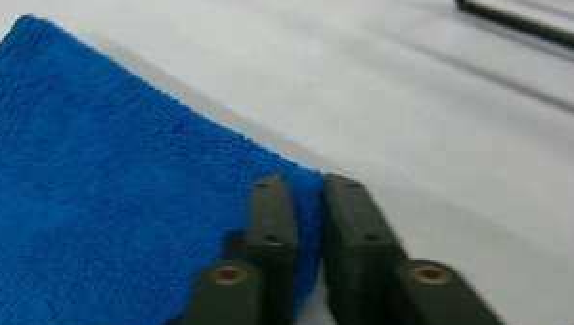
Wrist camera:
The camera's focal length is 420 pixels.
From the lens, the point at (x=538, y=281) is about 11.4 centimeters away.
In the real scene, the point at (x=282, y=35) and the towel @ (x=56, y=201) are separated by 10.8 centimeters, point to point.
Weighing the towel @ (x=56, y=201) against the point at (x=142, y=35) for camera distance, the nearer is the towel @ (x=56, y=201).
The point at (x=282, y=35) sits 17.4 centimeters from the camera.
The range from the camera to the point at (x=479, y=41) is 15.8 centimeters.
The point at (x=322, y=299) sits 11.5 centimeters from the camera.
